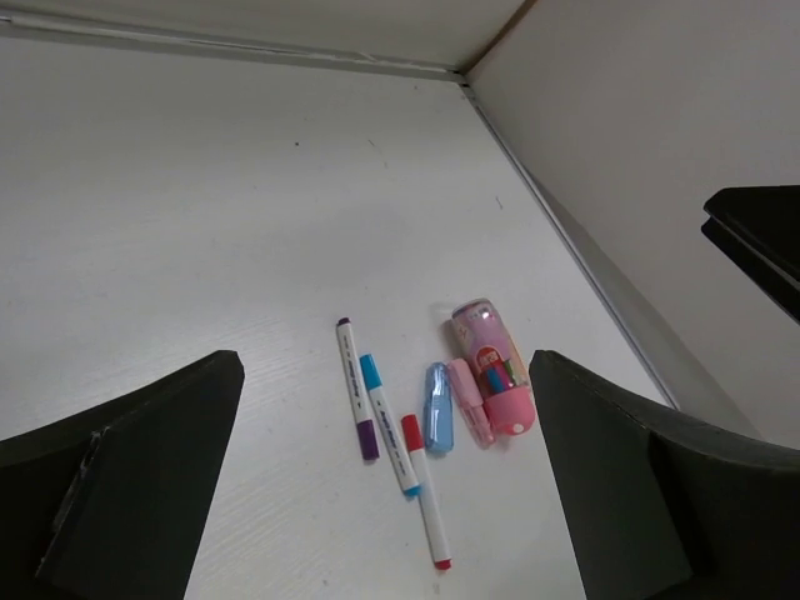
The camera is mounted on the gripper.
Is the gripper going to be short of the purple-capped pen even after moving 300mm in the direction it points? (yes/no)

no

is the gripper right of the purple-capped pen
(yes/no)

yes

